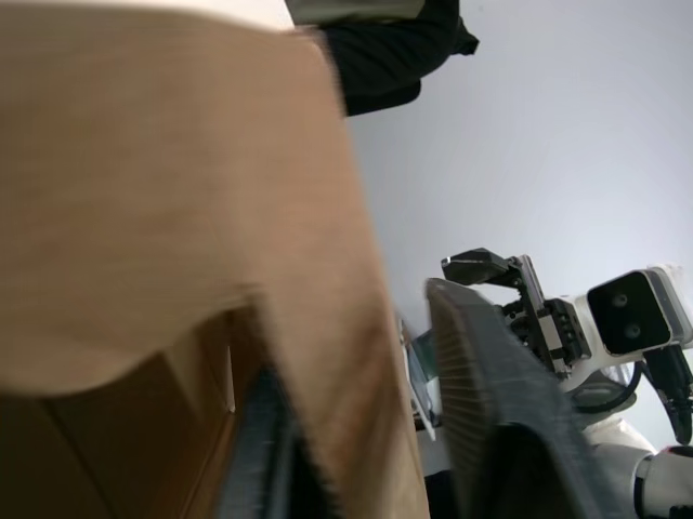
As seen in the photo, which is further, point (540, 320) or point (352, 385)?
point (540, 320)

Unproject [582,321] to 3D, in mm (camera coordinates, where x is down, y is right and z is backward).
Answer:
(37, 136, -243)

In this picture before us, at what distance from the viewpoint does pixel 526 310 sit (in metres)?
0.26

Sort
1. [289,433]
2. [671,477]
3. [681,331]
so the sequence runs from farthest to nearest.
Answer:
[671,477] > [681,331] > [289,433]

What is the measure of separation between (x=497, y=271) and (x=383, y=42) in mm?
707

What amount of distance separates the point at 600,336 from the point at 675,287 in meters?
0.04

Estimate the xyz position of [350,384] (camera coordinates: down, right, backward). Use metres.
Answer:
(0.020, 0.001, -0.069)

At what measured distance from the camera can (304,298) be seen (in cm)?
6.4

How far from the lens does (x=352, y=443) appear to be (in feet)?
0.22

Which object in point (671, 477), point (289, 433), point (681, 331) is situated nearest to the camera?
point (289, 433)

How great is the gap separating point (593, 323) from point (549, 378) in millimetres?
210

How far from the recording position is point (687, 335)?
21.4 cm

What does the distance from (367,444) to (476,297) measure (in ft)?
0.11

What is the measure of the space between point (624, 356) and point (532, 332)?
5.0cm

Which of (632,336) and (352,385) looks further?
(632,336)

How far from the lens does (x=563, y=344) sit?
240 millimetres

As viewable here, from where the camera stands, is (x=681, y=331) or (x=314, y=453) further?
(x=681, y=331)

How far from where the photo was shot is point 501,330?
71mm

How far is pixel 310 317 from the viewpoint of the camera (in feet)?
0.21

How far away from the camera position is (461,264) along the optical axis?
0.25 meters

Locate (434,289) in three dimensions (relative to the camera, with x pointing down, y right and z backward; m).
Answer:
(0.007, 0.019, -0.090)

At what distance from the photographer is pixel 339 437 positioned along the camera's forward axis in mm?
66

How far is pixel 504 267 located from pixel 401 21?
2.399 feet
